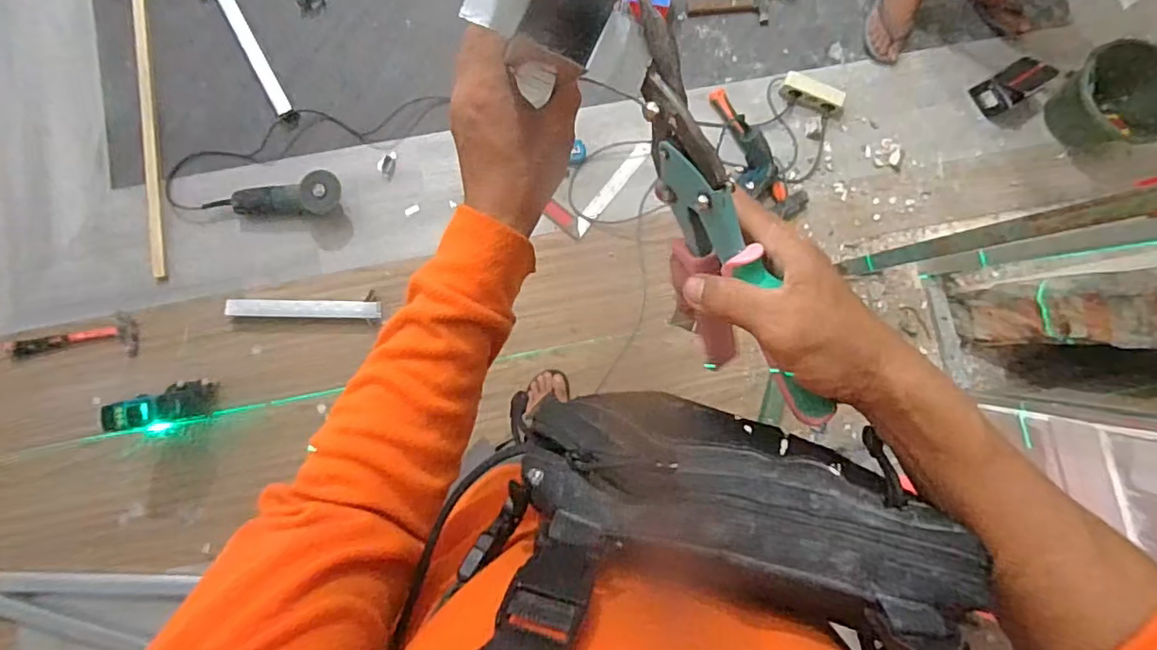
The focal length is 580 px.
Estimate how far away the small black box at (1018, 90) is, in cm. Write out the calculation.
Opposite edges: (980, 111), (1054, 66)
Real span ≈ 22.1 cm
Span in pixels = √((1054 - 980)² + (111 - 66)²) = 87 px
Distance from the camera = focal length · real span / span in pixels = 580 · 22.1 / 87 = 147.3 cm
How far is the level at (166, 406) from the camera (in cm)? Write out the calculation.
Opposite edges: (99, 418), (219, 395)
Real span ≈ 27.1 cm
Span in pixels = √((219 - 99)² + (418 - 395)²) = 122 px
Distance from the camera = focal length · real span / span in pixels = 580 · 27.1 / 122 = 128.8 cm
